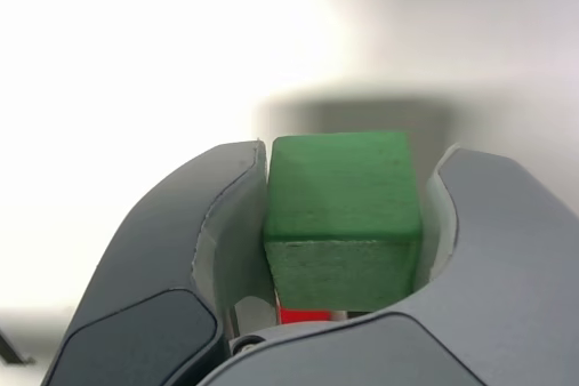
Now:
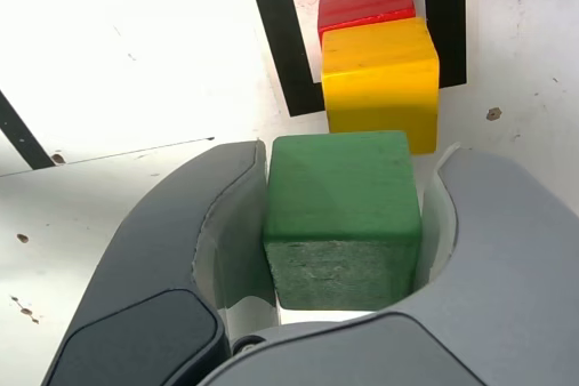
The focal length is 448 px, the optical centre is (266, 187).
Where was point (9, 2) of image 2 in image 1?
[3, 265]
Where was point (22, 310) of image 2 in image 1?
out of view
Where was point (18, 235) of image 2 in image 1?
out of view
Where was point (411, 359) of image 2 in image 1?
on the gripper
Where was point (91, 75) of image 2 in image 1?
[68, 317]
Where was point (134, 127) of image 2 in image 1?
hidden
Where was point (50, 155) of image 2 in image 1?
[24, 359]
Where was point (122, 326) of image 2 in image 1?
on the gripper
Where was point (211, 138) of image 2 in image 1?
hidden
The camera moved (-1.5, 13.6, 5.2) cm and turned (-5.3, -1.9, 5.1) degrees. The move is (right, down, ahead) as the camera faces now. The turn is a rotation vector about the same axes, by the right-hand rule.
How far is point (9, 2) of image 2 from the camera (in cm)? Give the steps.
Match in image 1: (3, 265)
Lens distortion: small
Corrected for the turn = (3, 265) rotated by (5.3, 1.9, -5.1) degrees = (32, 243)
Shift in y = 243 − 2 = 241 px
Pixels from centre = 243 − 187 = 56 px
Depth = (focal length × move down − pixels from centre × move ahead) / shift = (448 × 13.6 − 56 × 5.2) / 241 = (6092.8 − 291.2) / 241 = 5801.6 / 241 = 24.1 cm
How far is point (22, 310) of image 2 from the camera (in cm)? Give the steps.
Match in image 1: out of view, so can't triangulate
Depth ≈ 44.0 cm
